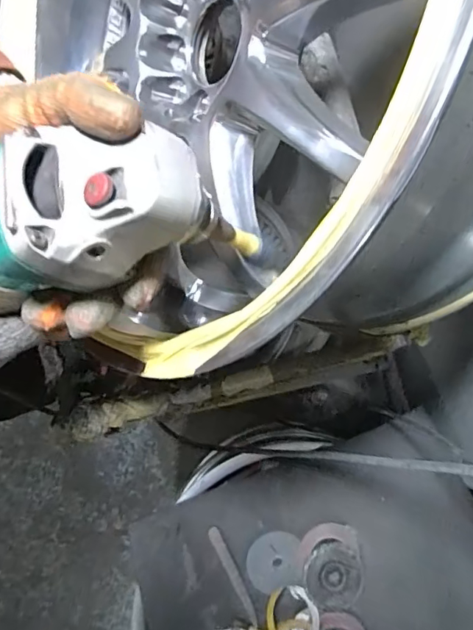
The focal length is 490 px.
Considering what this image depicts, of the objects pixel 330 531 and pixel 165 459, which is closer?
pixel 330 531

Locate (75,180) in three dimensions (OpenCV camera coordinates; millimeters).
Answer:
(-69, -58, 212)

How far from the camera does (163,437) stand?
1.134 meters

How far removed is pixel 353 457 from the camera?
551 mm

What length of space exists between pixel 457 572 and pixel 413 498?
10.7cm

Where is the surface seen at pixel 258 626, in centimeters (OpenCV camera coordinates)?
(3.2, 43.4, 69.9)

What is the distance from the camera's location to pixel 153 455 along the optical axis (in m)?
1.125

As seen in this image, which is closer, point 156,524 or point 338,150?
point 338,150

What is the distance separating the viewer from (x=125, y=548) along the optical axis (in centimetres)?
109.1

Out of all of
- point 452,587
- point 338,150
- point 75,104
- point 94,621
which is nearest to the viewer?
point 75,104

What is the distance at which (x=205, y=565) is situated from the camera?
712 millimetres

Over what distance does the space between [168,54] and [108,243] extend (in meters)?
0.256

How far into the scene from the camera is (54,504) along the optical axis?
1.117m

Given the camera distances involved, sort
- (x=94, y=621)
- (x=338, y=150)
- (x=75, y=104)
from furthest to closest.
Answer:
1. (x=94, y=621)
2. (x=338, y=150)
3. (x=75, y=104)

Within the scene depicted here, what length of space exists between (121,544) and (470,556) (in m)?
0.722

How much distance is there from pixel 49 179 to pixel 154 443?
38.58 inches

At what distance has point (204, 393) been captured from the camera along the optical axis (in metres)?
0.456

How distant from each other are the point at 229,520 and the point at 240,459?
0.086 m

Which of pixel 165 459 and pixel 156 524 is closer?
pixel 156 524

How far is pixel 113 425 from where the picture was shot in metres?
0.455

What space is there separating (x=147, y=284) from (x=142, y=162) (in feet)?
0.224

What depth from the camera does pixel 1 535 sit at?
1105 millimetres

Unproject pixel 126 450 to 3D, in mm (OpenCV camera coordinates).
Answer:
(-248, 303, 1131)
